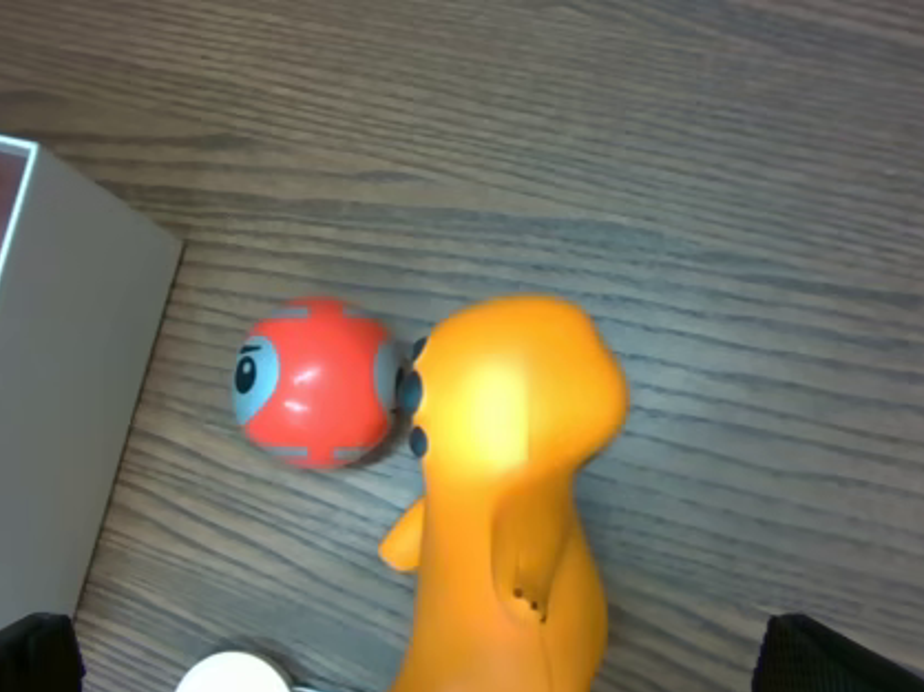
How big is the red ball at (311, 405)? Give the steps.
Actual size ≈ 5.4 cm
Edges: (305, 465), (324, 300)
Apparent size = √((324 - 305)² + (465 - 300)²) = 166 px
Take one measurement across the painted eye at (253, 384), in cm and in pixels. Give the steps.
Actual size ≈ 2.8 cm
Edges: (244, 422), (265, 338)
Apparent size = √((265 - 244)² + (422 - 338)²) = 87 px
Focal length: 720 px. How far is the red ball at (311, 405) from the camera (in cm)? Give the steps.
Depth = focal length × actual size / apparent size = 720 × 5.4 / 166 = 23.4 cm
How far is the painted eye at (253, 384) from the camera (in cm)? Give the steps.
Depth = focal length × actual size / apparent size = 720 × 2.8 / 87 = 23.2 cm
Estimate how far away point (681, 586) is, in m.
0.250
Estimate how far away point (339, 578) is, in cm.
27.1
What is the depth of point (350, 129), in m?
0.294
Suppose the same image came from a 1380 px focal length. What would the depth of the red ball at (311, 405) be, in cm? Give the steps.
Depth = focal length × actual size / apparent size = 1380 × 5.4 / 166 = 44.9 cm
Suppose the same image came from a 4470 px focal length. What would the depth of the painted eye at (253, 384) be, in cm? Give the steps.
Depth = focal length × actual size / apparent size = 4470 × 2.8 / 87 = 143.9 cm
